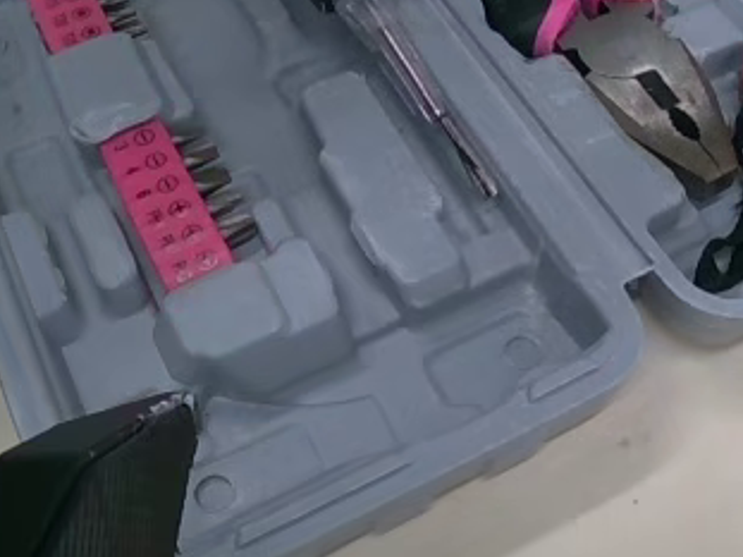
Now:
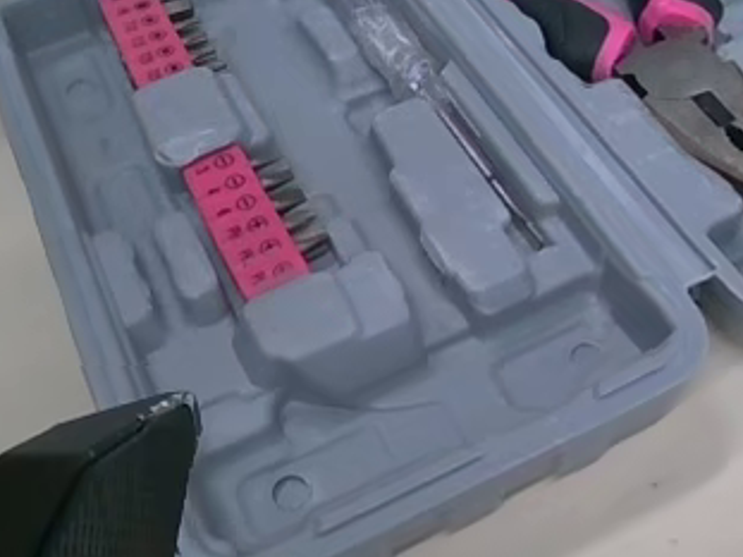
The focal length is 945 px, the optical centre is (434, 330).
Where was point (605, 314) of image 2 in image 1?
[541, 305]
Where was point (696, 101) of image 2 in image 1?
[640, 81]
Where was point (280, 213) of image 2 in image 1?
[203, 196]
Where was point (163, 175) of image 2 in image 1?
[80, 150]
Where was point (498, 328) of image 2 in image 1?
[430, 320]
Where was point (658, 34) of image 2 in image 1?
[602, 7]
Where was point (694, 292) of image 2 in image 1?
[631, 288]
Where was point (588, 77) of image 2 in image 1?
[529, 52]
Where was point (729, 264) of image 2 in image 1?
[667, 258]
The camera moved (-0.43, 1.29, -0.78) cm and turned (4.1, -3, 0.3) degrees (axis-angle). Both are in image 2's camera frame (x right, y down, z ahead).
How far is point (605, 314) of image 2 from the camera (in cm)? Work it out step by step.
Same point in image 1: (541, 305)
Lens distortion: small
Corrected for the turn = (541, 305) rotated by (-4.1, 3, -0.3) degrees = (592, 372)
Parallax in y = 372 - 314 = 58 px
Pixels from centre = 372 - 330 = 42 px
Depth = (focal length * move down - pixels from centre * move ahead) / parallax = (945 * 1.29 - 42 * (-0.78)) / 58 = (1219.05 - (-32.76)) / 58 = 1251.81 / 58 = 21.6 cm
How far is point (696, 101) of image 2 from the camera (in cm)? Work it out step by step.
Same point in image 1: (640, 81)
Lens distortion: small
Corrected for the turn = (640, 81) rotated by (-4.1, 3, -0.3) degrees = (688, 148)
Parallax in y = 148 - 101 = 47 px
Pixels from centre = 148 - 330 = -182 px
Depth = (focal length * move down - pixels from centre * move ahead) / parallax = (945 * 1.29 - (-182) * (-0.78)) / 47 = (1219.05 - 141.96) / 47 = 1077.09 / 47 = 22.9 cm
